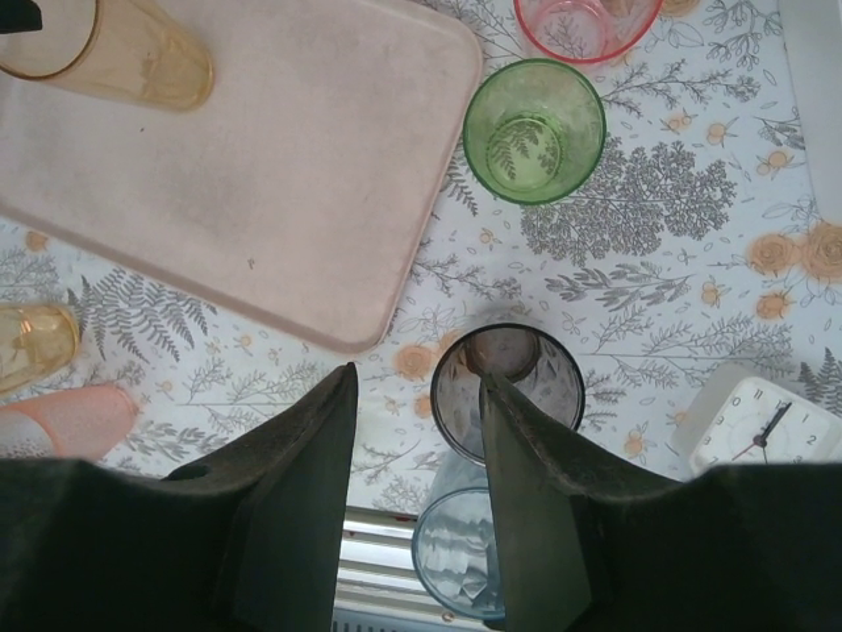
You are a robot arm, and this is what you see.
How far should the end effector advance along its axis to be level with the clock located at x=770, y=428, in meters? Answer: 0.09 m.
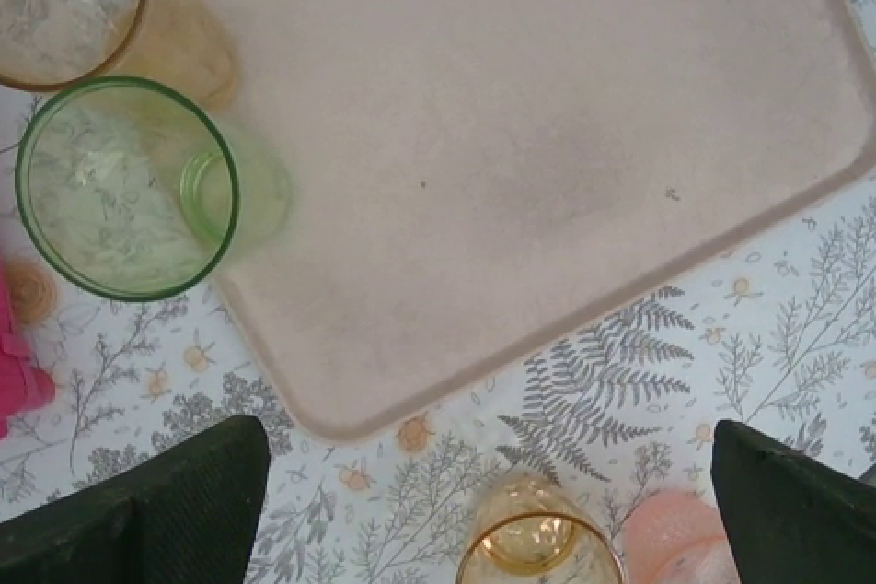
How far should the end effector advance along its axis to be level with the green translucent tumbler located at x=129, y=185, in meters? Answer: 0.18 m.
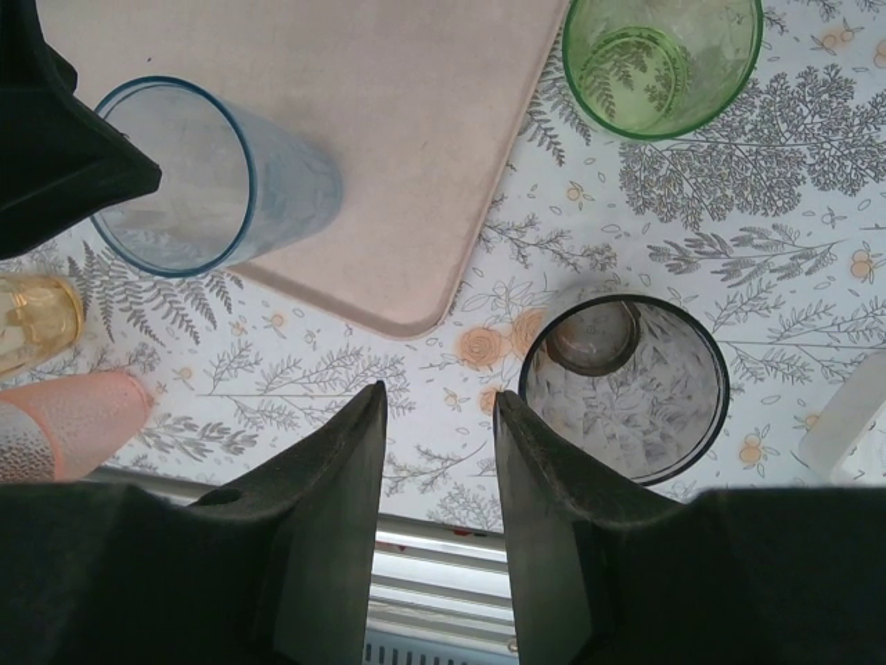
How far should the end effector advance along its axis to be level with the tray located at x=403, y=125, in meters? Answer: 0.24 m.
